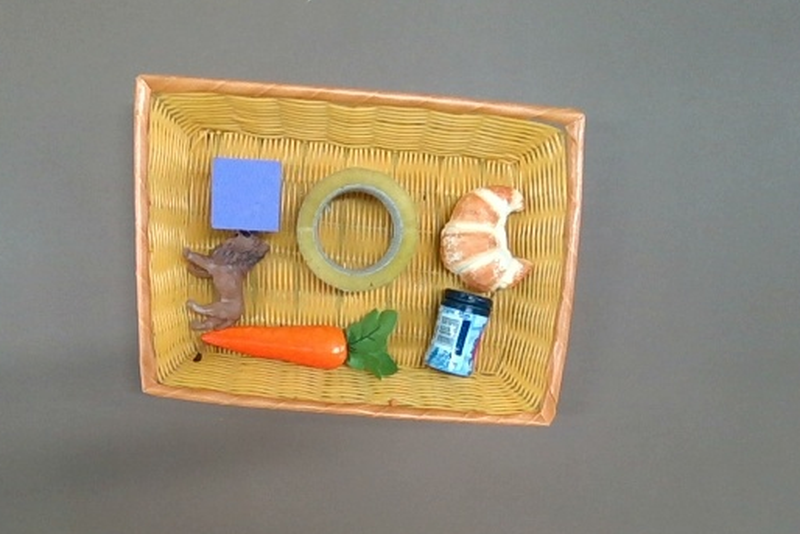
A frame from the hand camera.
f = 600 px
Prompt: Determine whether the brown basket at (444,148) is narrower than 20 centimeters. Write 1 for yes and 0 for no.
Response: 0

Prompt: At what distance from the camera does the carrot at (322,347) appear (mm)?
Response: 582

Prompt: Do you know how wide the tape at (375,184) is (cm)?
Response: 11.1

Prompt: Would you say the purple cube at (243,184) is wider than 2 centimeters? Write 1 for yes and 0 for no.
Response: 1

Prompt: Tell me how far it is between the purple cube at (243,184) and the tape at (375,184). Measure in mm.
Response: 121

